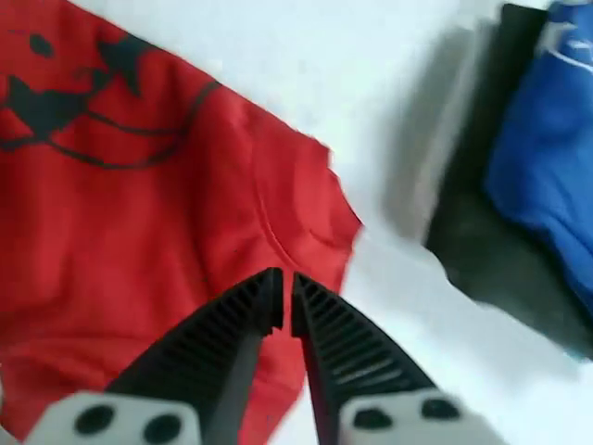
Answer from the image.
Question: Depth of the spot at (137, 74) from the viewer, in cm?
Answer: Approx. 20.4 centimeters.

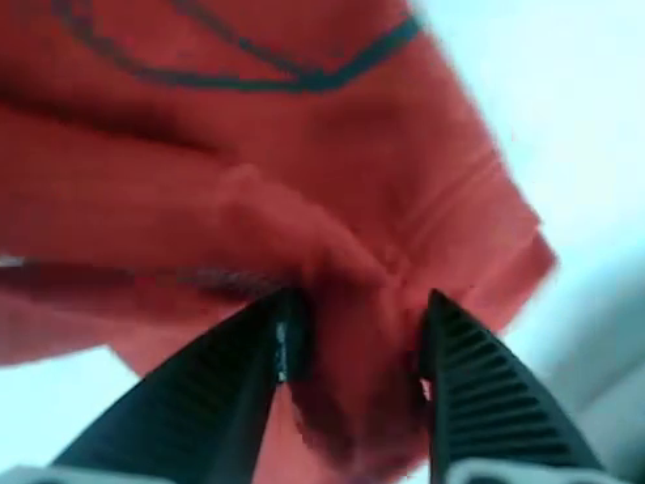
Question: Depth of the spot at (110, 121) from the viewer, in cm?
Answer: Approx. 13.3 centimeters.

